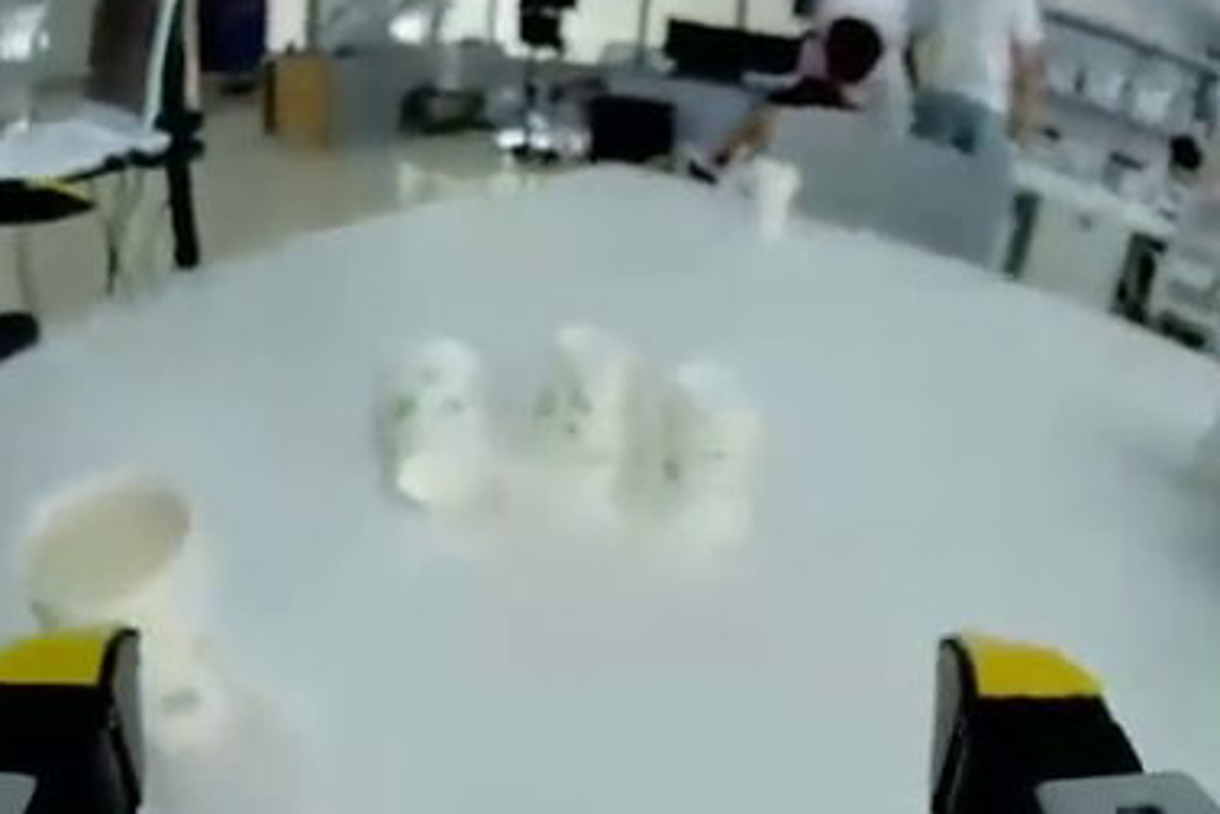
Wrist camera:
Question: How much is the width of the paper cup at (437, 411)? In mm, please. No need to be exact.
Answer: 61

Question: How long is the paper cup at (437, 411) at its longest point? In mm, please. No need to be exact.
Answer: 96

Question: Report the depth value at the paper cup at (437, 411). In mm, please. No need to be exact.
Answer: 366

